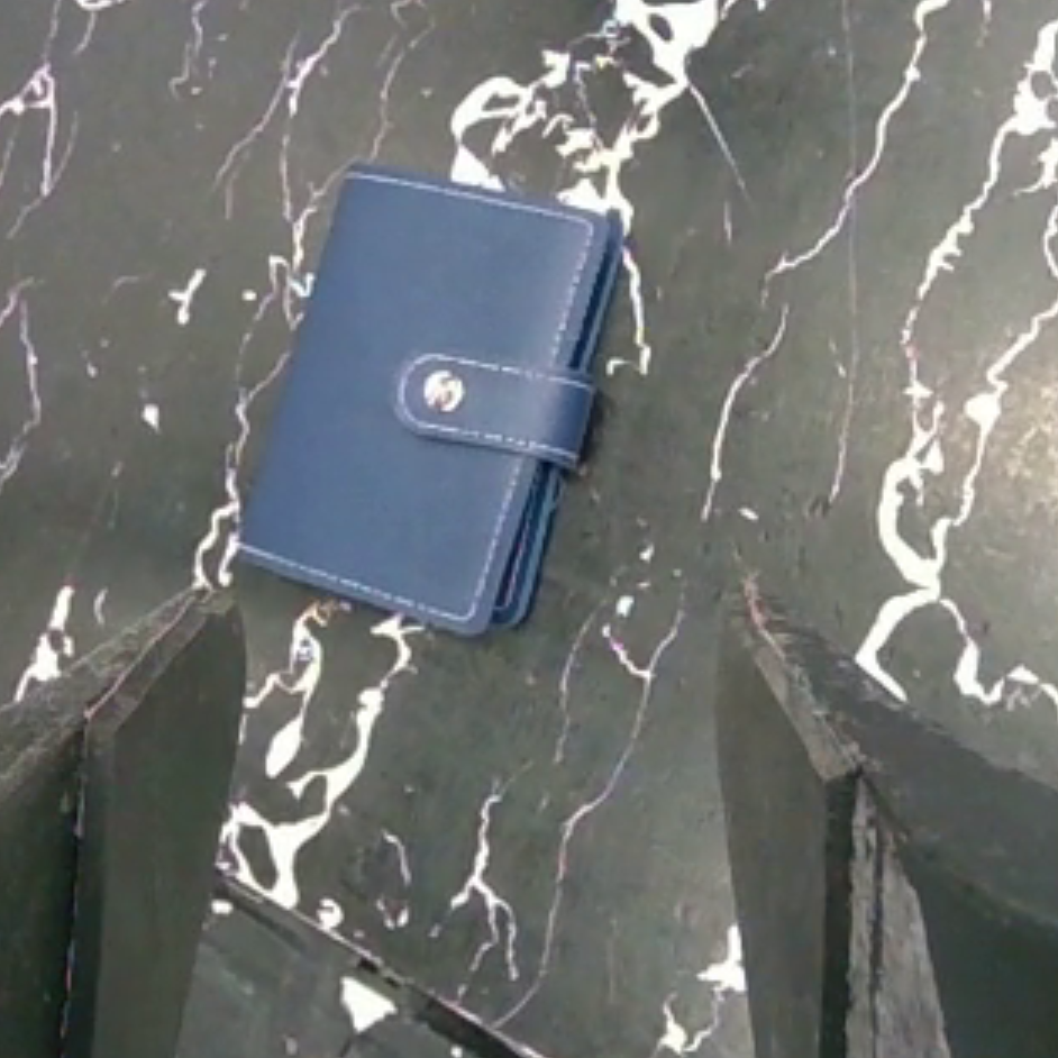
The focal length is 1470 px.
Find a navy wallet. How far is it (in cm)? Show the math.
Position in the image: (429, 432)
Endpoints: (376, 605), (497, 194)
Apparent size = √((497 - 376)² + (605 - 194)²) = 428 px
Real size ≈ 10.3 cm
Distance = focal length × real size / apparent size = 1470 × 10.3 / 428 = 35.4 cm
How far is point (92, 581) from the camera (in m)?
0.400
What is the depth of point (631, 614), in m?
0.346
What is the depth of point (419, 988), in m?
0.350
